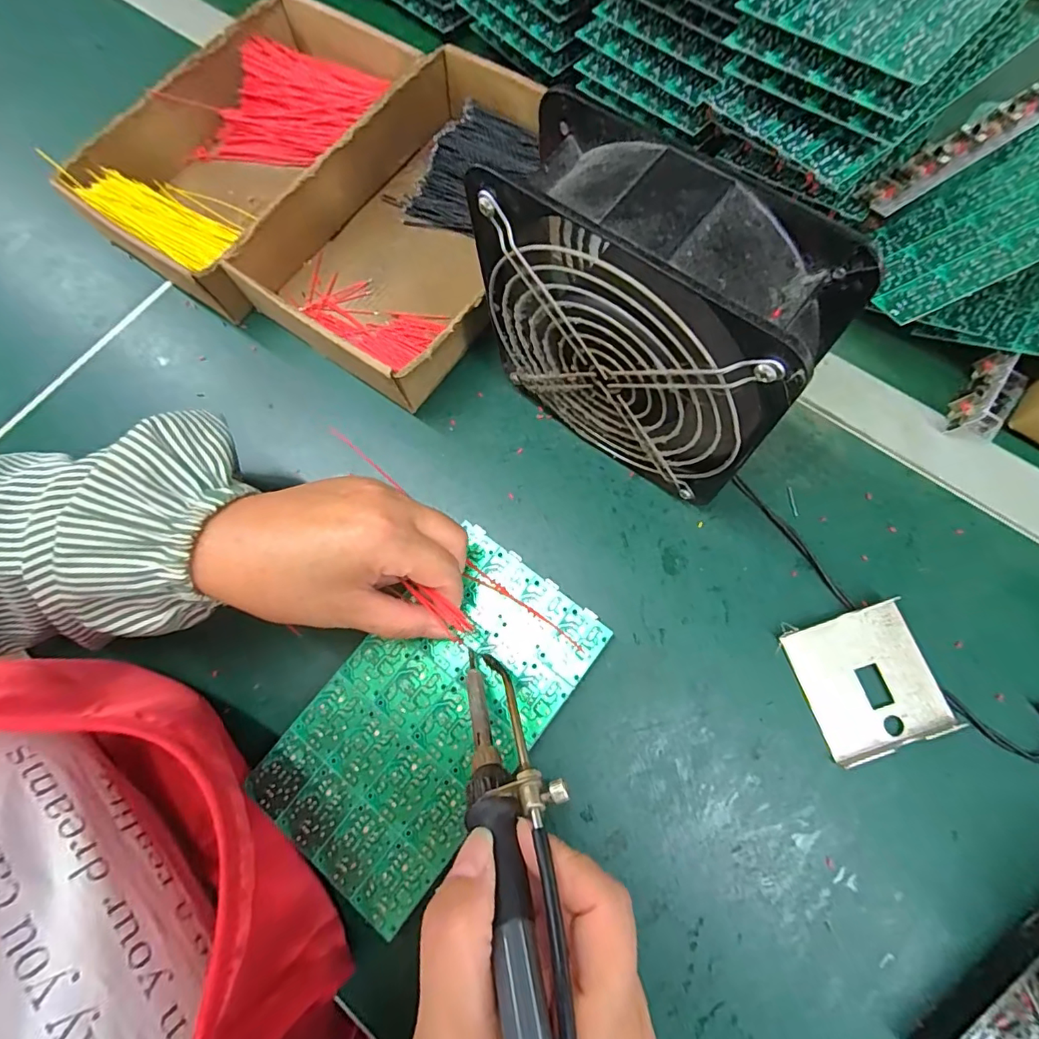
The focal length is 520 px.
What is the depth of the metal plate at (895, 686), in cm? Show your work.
Opposite edges: (842, 613), (903, 747)
Actual size ≈ 7.7 cm
Size in the image = √((903 − 842)² + (747 − 613)²) = 147 px
Depth = focal length × actual size ÷ size in the image = 520 × 7.7 ÷ 147 = 27.2 cm
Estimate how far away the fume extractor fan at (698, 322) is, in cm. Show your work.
Opposite edges: (466, 173), (806, 388)
Actual size ≈ 19.5 cm
Size in the image = √((806 − 466)² + (388 − 173)²) = 402 px
Depth = focal length × actual size ÷ size in the image = 520 × 19.5 ÷ 402 = 25.2 cm
